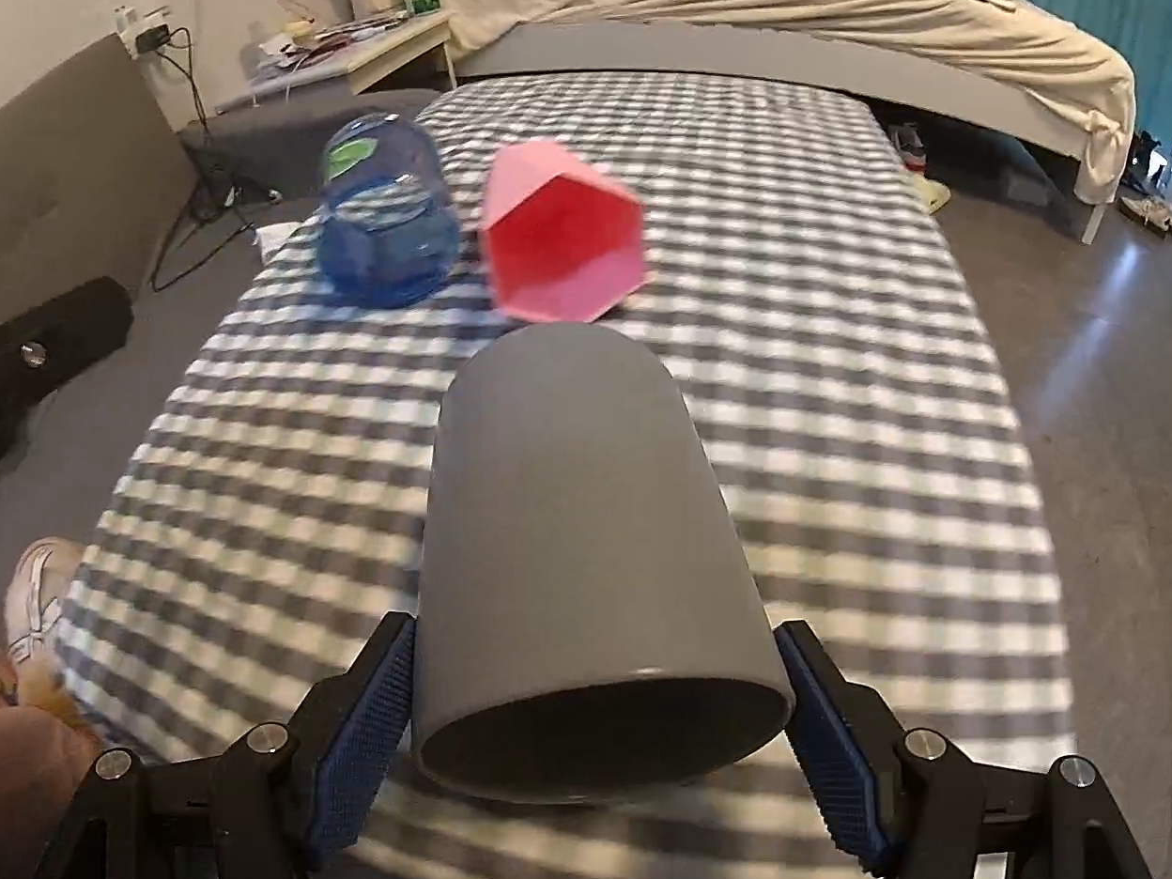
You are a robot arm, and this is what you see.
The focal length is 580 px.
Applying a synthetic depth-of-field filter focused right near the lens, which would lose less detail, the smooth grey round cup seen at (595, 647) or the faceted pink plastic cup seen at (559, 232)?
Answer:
the smooth grey round cup
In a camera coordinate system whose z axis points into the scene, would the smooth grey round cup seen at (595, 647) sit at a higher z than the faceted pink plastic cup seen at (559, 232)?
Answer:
no
